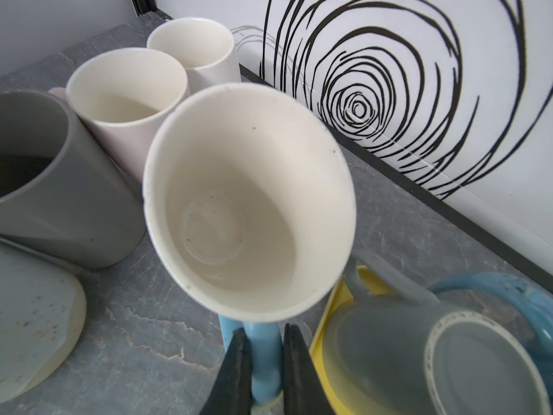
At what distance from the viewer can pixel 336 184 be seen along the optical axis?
4.11 inches

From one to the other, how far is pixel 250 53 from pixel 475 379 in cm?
40.6

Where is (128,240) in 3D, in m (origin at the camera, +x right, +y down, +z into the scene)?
(-0.131, 0.027, 0.199)

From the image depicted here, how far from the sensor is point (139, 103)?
0.20 m

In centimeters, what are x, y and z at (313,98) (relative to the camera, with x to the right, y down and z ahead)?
(5.1, -14.5, 33.2)

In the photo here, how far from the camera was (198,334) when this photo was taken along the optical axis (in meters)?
0.19

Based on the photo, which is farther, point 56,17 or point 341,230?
point 56,17

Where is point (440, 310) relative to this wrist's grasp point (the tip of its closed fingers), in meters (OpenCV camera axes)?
(0.084, -0.004, 0.020)

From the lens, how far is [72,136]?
0.12 m

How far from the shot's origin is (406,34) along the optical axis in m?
0.23

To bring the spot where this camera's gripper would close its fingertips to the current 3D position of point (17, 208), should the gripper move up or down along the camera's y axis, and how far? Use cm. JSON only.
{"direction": "up", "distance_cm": 4.9}

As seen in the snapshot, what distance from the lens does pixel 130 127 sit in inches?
5.63

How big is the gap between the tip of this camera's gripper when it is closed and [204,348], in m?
0.12

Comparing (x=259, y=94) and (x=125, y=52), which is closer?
(x=259, y=94)

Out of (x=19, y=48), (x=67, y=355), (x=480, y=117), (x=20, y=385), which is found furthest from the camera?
(x=19, y=48)

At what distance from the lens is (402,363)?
110 millimetres

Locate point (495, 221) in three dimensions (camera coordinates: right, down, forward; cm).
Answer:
(24.8, 1.5, 27.5)

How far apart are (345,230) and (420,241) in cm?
19.3

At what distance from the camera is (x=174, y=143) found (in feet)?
0.26

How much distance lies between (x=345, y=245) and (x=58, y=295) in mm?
186

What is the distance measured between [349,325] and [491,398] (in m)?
0.07

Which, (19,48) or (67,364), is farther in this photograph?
(19,48)

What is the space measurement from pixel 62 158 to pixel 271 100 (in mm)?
117

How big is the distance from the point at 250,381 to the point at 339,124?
321 mm

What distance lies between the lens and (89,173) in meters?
0.14

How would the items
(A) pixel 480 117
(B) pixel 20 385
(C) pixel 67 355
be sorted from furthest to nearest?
(A) pixel 480 117 → (C) pixel 67 355 → (B) pixel 20 385

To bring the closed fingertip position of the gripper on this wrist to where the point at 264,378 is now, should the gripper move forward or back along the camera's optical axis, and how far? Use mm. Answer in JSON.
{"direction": "back", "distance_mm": 25}
